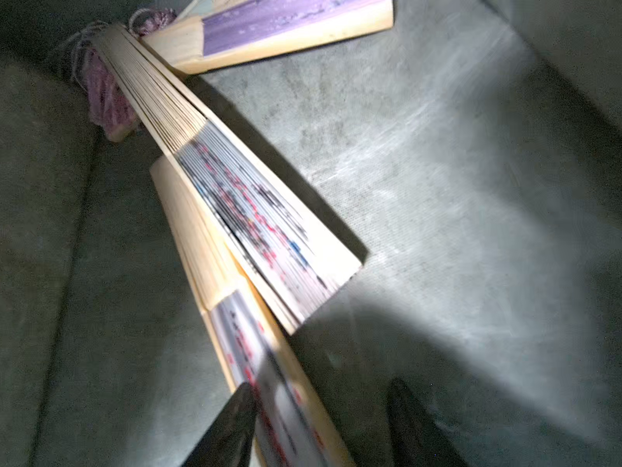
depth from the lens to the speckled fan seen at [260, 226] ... 105 millimetres
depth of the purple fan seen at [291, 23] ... 128 millimetres
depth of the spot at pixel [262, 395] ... 90 millimetres
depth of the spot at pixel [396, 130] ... 119 millimetres
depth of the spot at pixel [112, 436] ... 120 millimetres
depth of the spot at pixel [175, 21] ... 159 millimetres
